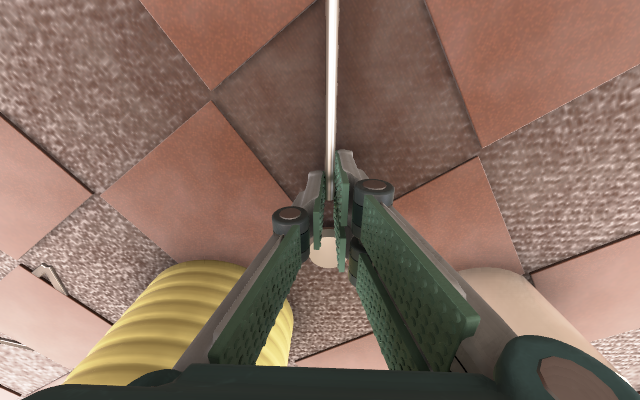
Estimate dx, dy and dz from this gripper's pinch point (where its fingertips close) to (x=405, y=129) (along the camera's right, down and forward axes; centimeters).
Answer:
(6.0, -5.3, 0.9)

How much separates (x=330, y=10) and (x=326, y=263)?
18.5 cm

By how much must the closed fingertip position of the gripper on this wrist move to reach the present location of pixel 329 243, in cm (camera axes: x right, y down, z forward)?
(0.1, 4.0, 3.0)

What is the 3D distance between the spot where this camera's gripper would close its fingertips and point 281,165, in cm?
5.5

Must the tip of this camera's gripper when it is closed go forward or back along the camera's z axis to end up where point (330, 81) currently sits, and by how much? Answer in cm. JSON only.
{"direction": "back", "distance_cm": 2.4}

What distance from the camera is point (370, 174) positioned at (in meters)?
0.202

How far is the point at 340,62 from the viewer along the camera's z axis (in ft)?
0.546

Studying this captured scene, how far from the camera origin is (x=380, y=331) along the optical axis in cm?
10.2

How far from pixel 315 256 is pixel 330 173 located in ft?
0.258

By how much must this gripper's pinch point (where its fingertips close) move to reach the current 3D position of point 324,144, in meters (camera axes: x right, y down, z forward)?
(-0.004, -0.043, 0.017)

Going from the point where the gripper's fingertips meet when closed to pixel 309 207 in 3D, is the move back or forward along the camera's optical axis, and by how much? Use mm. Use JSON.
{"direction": "back", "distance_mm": 36}

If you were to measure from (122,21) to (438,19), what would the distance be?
0.210 m

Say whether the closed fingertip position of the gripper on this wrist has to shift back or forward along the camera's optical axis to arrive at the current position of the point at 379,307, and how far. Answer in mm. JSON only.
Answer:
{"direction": "back", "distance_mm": 75}

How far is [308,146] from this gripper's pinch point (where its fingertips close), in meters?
0.048

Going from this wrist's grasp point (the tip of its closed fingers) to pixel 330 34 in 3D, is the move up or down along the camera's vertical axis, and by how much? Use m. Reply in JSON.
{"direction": "up", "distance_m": 0.096}

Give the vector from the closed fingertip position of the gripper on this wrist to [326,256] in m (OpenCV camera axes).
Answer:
(-0.001, 0.053, 0.037)

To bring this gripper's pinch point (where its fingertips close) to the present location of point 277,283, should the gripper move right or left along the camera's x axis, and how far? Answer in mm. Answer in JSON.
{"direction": "left", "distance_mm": 25}

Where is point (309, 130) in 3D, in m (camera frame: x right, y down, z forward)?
(-0.008, -0.055, 0.188)

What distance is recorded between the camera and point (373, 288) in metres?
0.106

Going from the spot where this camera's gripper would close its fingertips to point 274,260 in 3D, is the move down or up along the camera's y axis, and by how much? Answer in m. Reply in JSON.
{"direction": "down", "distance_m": 0.026}
